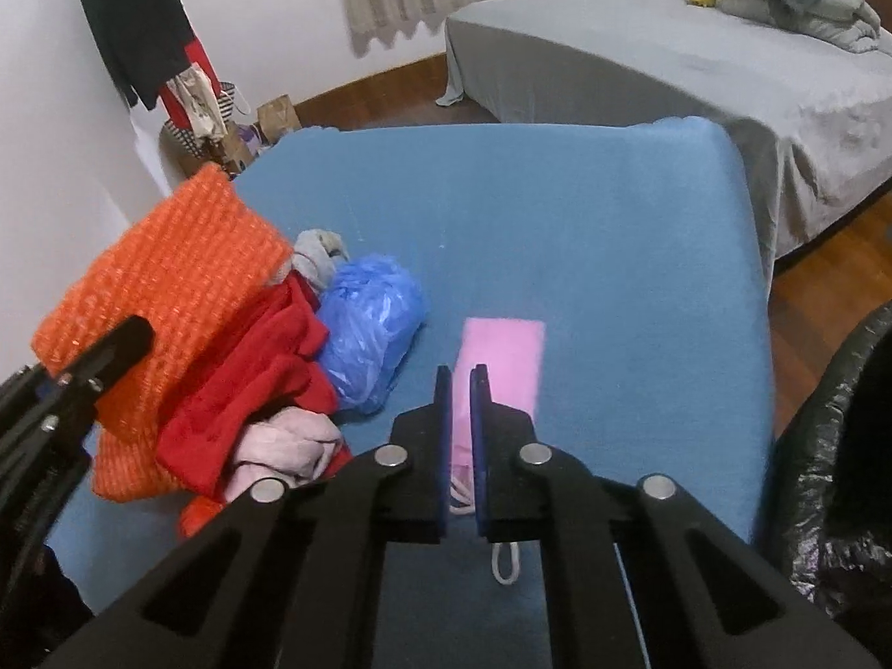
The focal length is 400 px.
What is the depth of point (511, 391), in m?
0.176
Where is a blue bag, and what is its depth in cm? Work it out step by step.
Position in the image: (374, 311)
Opposite edges: (319, 310), (405, 352)
Size in pixels = sqrt((405 - 319)**2 + (352 - 310)**2) = 96 px
Real size ~ 4.7 cm
Distance = focal length * real size / size in pixels = 400 * 4.7 / 96 = 19.6 cm
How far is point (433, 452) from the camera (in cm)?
8.0
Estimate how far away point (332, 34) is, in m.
1.930
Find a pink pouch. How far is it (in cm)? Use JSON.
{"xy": [508, 346], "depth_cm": 19.1}
